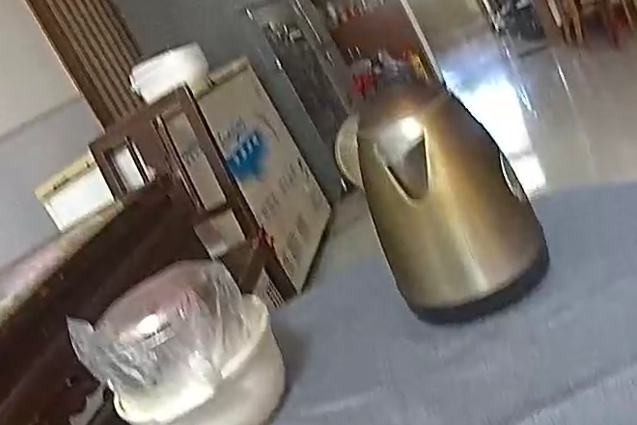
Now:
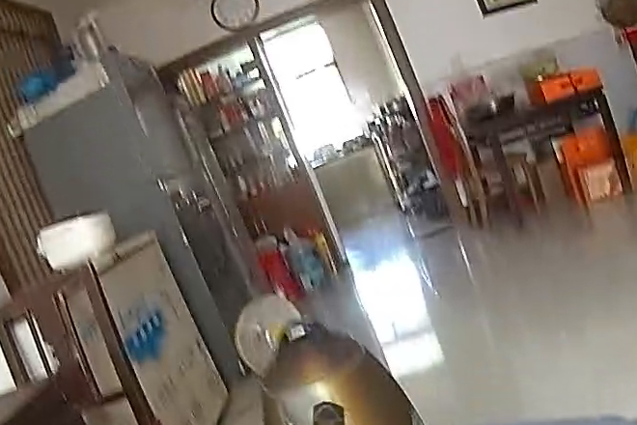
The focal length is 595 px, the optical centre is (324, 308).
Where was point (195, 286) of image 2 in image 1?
[292, 106]
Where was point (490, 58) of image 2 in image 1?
out of view
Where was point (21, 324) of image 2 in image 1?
[122, 151]
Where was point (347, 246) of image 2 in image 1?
[443, 68]
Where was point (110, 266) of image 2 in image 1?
[206, 91]
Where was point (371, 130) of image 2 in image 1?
out of view
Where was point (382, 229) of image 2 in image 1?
[478, 50]
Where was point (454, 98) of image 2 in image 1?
out of view
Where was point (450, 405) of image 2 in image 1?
hidden
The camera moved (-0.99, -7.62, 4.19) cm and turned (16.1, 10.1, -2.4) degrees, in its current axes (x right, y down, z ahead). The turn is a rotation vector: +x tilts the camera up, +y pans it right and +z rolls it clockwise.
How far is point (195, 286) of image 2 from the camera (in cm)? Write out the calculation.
In image 1: (292, 106)
Lens distortion: too large to triangulate
Depth by eye ≈ 279.8 cm
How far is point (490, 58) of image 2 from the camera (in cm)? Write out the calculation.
In image 1: out of view, so can't triangulate
Depth by eye ≈ 409.0 cm
